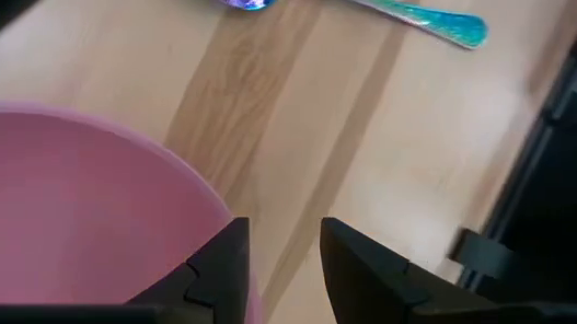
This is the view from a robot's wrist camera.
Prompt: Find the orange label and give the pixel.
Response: orange label not visible

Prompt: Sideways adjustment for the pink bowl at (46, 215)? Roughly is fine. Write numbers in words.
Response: eleven centimetres left

